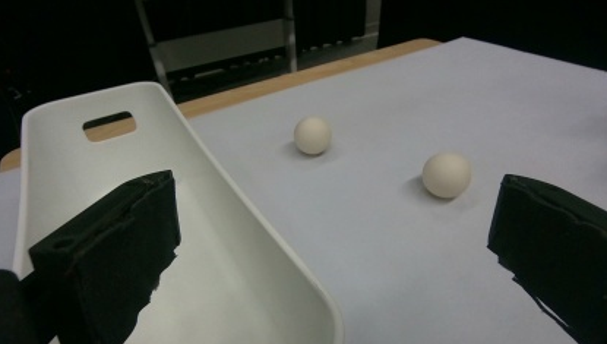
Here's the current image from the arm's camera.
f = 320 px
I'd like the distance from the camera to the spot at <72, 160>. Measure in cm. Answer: It's 26.9 cm away.
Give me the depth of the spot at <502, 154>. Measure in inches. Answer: 13.1 in from the camera.
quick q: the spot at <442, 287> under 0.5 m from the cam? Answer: Yes.
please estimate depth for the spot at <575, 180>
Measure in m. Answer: Close to 0.298 m.
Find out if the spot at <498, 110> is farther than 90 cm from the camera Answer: No.
